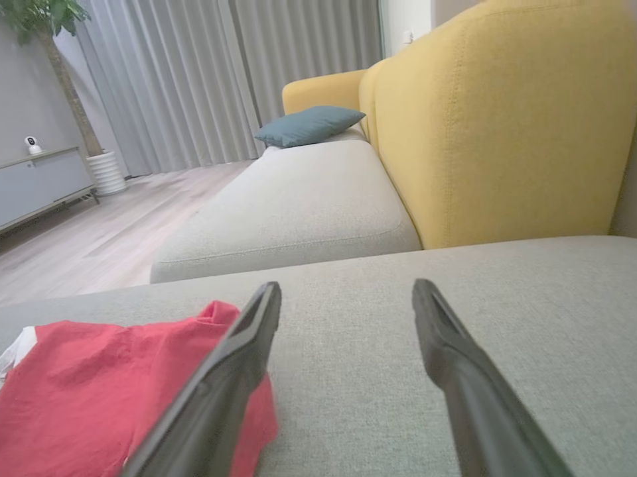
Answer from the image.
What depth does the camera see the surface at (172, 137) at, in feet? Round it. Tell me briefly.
Roughly 13 feet.
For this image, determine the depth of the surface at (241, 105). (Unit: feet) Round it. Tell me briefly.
Maybe 12 feet.
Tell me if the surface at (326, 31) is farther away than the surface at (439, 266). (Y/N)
Y
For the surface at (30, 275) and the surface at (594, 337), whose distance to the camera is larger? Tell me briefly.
the surface at (30, 275)
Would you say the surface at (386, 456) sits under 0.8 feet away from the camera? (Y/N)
Y
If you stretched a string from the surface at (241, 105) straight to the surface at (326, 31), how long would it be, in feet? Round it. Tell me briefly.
Somewhere around 4 feet.
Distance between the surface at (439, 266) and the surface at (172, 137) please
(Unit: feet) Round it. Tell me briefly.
Around 13 feet, point to point.
